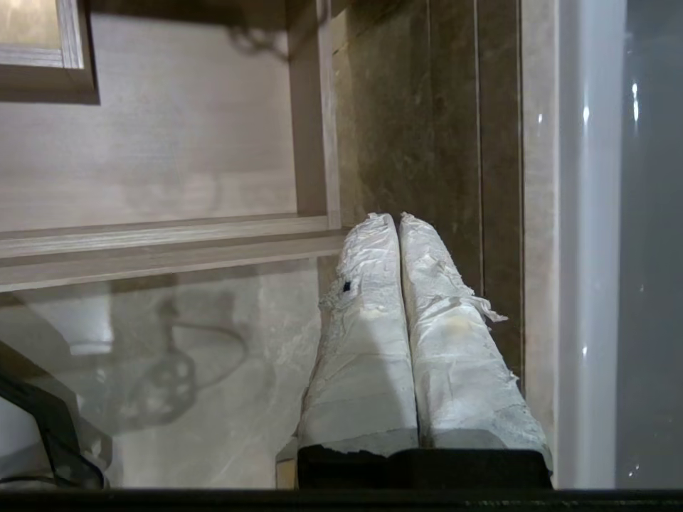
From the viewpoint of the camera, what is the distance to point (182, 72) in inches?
24.42

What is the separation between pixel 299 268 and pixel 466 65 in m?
0.580

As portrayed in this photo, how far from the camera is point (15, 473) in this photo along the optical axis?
1.992 feet

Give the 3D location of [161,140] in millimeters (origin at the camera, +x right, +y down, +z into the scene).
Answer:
(-239, -154, 619)

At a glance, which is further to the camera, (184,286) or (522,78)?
(184,286)

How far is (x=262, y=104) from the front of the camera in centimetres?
66.6

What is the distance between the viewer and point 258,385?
0.979 meters

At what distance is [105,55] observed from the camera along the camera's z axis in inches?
22.99

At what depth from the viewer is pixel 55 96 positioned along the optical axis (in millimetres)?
566

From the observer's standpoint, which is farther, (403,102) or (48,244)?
(403,102)

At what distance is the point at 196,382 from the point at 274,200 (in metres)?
0.455

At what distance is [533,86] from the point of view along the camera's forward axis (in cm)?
44.0

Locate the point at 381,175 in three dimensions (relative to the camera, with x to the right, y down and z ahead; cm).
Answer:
(6.1, -12.1, 68.8)

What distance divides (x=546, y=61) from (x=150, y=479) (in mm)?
972

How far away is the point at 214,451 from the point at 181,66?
0.744 meters

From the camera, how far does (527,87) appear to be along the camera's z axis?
1.442 ft

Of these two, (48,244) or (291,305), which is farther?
(291,305)
